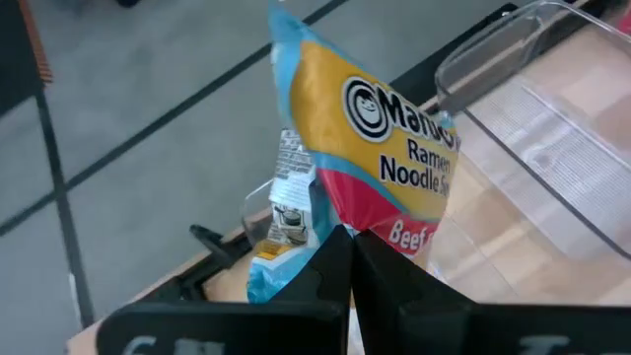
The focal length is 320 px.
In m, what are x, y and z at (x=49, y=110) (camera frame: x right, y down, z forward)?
(-1.588, -0.414, 1.865)

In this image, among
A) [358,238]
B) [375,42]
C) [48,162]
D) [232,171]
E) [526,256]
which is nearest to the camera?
[358,238]

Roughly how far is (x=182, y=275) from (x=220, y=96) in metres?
1.371

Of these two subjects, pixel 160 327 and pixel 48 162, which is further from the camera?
pixel 48 162

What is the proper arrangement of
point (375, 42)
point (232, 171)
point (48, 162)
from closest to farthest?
point (232, 171) < point (375, 42) < point (48, 162)

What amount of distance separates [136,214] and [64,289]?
1.398ft

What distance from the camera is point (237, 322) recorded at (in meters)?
0.035

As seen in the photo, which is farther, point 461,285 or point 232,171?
point 232,171

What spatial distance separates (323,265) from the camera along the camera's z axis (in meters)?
0.073

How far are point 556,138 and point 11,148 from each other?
2.501 meters

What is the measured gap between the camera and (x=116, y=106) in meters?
1.748

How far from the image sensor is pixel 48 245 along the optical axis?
4.850 ft

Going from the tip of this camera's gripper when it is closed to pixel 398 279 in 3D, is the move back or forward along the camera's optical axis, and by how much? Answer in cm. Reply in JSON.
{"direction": "back", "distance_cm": 4.3}

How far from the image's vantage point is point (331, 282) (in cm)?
6.6

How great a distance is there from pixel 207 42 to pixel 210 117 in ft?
1.735

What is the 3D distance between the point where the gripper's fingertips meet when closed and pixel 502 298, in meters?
0.291

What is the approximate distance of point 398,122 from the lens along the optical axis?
11.8cm

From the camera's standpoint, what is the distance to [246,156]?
55.91 inches

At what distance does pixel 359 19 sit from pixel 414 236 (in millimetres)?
1736

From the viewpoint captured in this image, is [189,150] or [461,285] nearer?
[461,285]

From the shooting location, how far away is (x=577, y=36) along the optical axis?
407 mm

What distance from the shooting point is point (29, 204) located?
1.611 meters

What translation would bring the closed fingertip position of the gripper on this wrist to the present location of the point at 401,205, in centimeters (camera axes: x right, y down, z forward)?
(2.0, -1.0, 0.7)

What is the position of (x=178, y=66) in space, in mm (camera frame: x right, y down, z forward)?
(-774, -635, 1761)

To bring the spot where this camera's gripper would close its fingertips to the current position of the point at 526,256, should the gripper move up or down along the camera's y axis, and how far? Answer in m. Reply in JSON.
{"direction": "down", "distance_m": 0.060}

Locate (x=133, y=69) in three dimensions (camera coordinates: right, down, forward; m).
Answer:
(-1.074, -0.648, 1.839)

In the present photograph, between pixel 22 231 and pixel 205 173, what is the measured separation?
99.5 cm
